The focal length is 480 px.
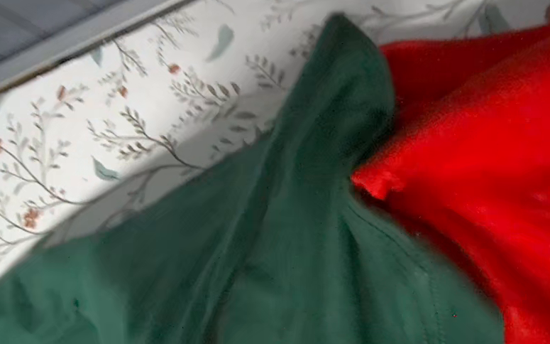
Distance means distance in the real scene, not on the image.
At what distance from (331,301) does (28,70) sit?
30.5 cm

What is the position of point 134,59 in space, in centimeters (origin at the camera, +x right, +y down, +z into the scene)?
(-10.5, -7.8, 33.5)

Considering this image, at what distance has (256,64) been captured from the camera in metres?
0.303

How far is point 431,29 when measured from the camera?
0.271 meters

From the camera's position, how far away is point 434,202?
0.736 feet

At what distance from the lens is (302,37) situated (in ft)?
0.968

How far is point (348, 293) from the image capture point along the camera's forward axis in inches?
9.41

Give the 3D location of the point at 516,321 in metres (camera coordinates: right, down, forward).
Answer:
(0.091, 0.053, 0.209)

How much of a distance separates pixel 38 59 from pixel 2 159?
0.085 metres

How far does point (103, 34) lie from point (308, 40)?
168mm

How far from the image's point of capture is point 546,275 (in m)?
0.211

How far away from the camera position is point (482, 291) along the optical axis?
21.4cm

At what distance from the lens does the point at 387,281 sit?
0.745ft

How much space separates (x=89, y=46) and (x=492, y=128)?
28.6cm

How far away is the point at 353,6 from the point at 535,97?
0.118 m

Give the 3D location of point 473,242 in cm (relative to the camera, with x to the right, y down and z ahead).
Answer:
(8.0, 2.6, 21.9)

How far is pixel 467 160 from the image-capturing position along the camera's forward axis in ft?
0.711
